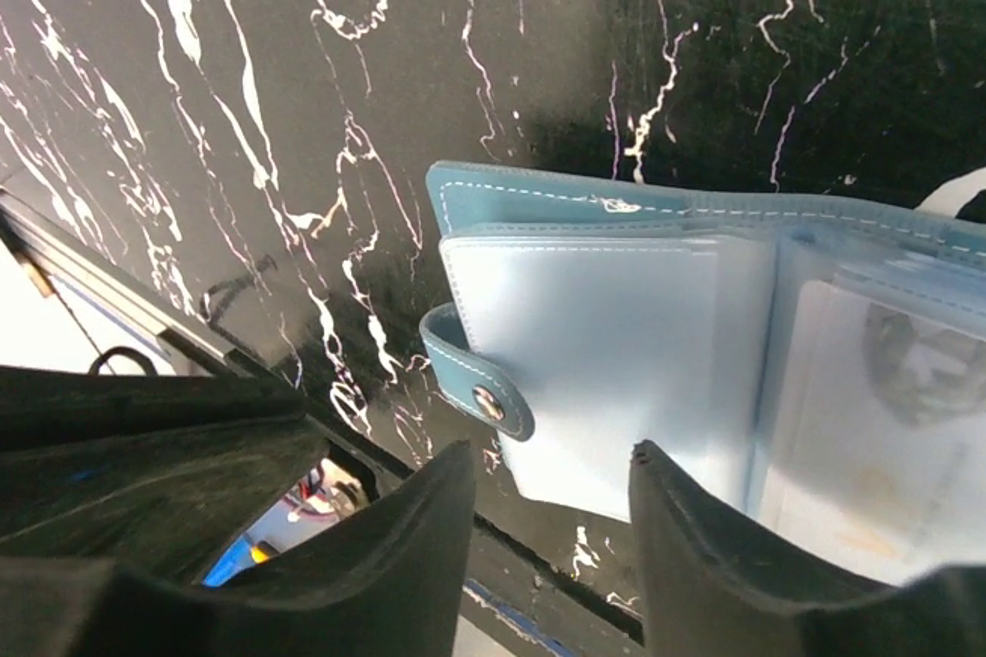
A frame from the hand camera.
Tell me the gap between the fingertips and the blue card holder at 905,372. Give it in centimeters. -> The gap is 7.5 centimeters.
